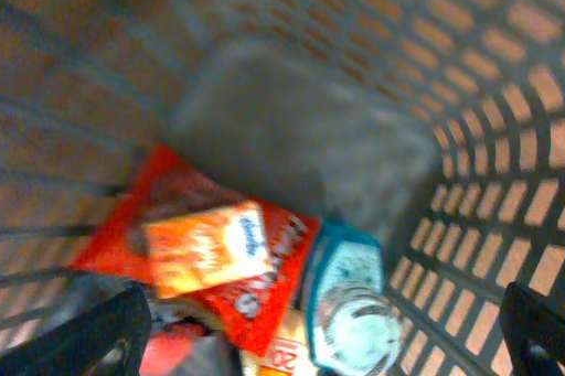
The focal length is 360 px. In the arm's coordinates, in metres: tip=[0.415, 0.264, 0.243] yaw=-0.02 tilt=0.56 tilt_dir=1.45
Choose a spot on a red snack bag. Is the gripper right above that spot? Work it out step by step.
Red snack bag: at (249, 302)
Spot straight below the gripper: (311, 244)
Offset right in the image: about -0.045 m
Offset up in the image: about -0.041 m
Image right, in the arm's axes = (cos(yaw), sin(yaw)) = (cos(-0.02), sin(-0.02)) = (1.000, -0.020)
Image up, in the arm's axes = (-sin(yaw), cos(yaw)) = (0.020, 1.000)
Move = offset right * image right + offset up * image up = -0.045 * (1.000, -0.020) + (-0.041) * (0.020, 1.000) = (-0.046, -0.040) m
New position = tip + move = (0.415, 0.264) + (-0.046, -0.040) = (0.369, 0.224) m
Distance to move = sqrt((-0.046)^2 + (-0.040)^2) = 0.061 m
Lined up (within 0.02 m)? 0.061 >= 0.02, so no
